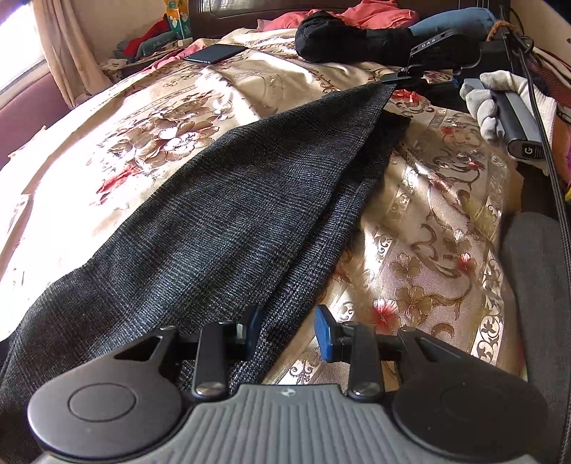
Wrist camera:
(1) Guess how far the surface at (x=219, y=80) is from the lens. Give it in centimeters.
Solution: 42.1 centimeters.
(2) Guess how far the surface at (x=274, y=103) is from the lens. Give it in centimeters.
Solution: 35.6 centimeters.
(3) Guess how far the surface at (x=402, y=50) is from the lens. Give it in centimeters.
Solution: 41.7 centimeters.
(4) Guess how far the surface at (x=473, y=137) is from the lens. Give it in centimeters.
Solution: 28.2 centimeters.
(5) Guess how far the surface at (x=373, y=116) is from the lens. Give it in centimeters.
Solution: 26.1 centimeters.
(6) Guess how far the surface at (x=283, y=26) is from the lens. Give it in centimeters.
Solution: 66.9 centimeters.
